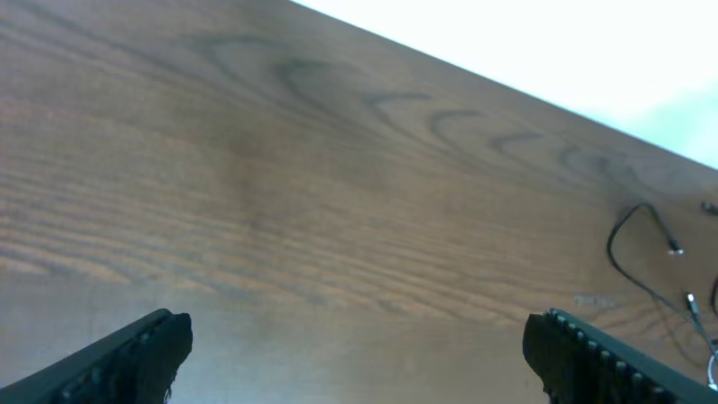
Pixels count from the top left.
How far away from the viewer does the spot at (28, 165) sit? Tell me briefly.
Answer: About 31.0 cm.
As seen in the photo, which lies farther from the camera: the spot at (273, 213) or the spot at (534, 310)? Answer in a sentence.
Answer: That would be the spot at (534, 310).
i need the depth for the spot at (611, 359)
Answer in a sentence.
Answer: It's 7.0 cm away.
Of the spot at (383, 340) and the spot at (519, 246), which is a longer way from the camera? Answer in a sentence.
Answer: The spot at (519, 246) is further.
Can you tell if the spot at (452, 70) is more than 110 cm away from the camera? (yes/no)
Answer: no
